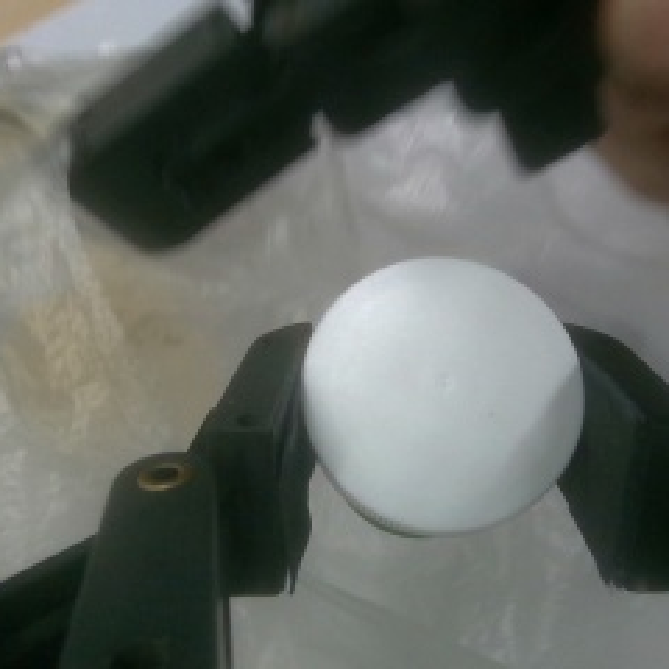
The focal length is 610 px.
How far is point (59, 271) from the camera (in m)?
0.224
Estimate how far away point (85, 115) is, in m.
0.093
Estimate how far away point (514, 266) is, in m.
0.262
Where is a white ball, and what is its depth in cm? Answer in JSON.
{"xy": [441, 360], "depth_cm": 8.4}
